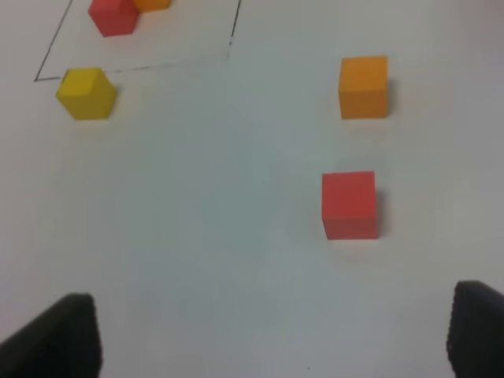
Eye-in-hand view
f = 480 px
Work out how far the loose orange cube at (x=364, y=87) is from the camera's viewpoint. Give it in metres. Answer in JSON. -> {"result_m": 0.413}
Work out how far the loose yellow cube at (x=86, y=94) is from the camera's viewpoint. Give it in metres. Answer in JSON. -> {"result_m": 0.492}
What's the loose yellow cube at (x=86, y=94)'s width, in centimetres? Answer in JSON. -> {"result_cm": 6.1}
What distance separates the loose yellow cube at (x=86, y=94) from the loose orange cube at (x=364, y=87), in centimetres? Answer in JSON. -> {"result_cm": 27.7}
